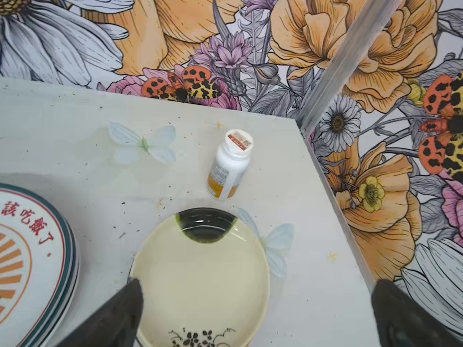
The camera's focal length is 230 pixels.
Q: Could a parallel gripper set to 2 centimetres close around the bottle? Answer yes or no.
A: no
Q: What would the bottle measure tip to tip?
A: I'd guess 10.7 centimetres.
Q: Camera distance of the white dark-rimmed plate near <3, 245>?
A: Somewhere near 23.0 centimetres.
